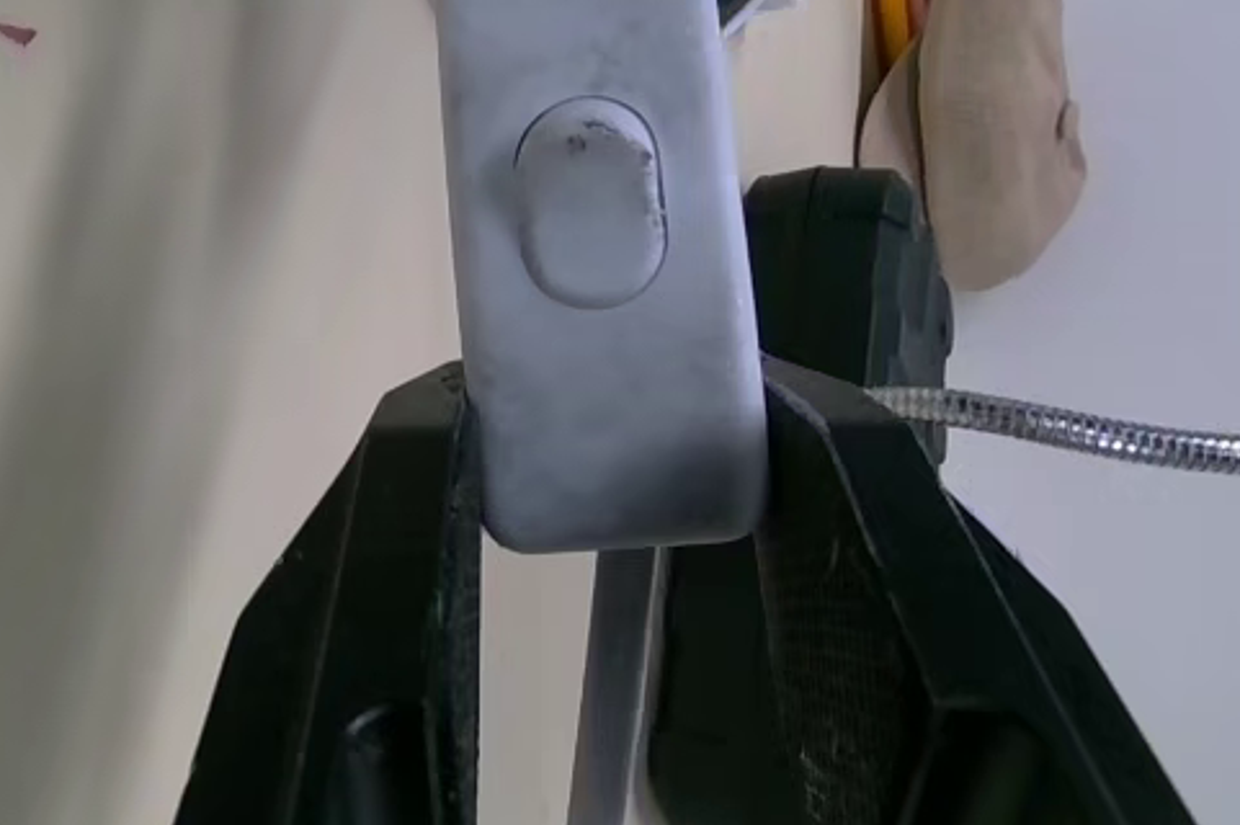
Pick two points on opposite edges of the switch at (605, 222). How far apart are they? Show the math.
True size ≈ 2.4 cm
Endpoints: (452, 240), (741, 208)
Size in pixels = √((741 − 452)² + (240 − 208)²) = 291 px
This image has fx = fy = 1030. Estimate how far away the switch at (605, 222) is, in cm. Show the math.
Distance = focal length × true size ÷ size in pixels = 1030 × 2.4 ÷ 291 = 8.5 cm
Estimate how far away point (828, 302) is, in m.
0.346
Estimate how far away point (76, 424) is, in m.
0.157
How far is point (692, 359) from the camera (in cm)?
8.2
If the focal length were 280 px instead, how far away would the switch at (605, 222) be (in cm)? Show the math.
Distance = focal length × true size ÷ size in pixels = 280 × 2.4 ÷ 291 = 2.3 cm
